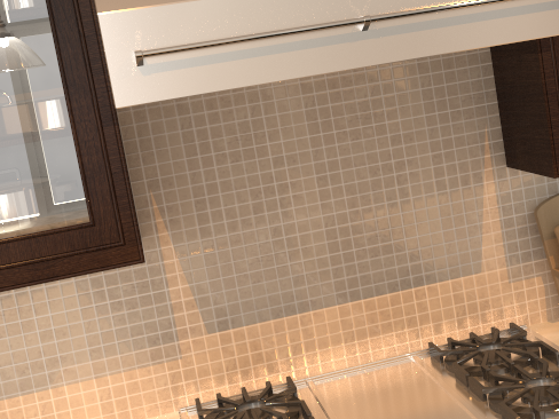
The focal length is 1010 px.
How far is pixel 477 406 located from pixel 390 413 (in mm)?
193

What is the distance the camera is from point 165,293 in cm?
247

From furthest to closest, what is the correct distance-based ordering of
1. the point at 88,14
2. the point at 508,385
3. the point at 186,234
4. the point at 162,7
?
the point at 186,234
the point at 508,385
the point at 88,14
the point at 162,7

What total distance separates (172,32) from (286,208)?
78 centimetres

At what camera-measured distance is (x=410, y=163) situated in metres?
2.52

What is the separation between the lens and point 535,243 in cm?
260

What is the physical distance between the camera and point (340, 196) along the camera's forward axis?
250 cm

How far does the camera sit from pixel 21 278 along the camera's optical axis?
6.93ft

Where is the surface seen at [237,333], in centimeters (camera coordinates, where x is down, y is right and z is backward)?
(30, -10, -251)

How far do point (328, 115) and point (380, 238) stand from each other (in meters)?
0.34

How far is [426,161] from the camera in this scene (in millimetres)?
2525

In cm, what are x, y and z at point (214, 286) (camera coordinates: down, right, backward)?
(19, -15, -248)

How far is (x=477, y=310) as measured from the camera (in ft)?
8.53

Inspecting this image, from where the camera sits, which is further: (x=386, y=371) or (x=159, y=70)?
(x=386, y=371)

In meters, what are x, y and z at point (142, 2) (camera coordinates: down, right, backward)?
(-0.36, -0.24, -1.79)

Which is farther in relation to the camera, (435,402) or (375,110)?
(375,110)

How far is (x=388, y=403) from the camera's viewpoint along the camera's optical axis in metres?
2.28

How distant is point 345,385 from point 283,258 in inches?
13.5

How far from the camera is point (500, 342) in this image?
8.22 feet

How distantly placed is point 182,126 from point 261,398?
672mm

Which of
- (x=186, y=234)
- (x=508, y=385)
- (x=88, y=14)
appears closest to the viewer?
(x=88, y=14)

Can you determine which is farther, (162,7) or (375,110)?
(375,110)

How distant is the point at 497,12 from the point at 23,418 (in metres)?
1.44
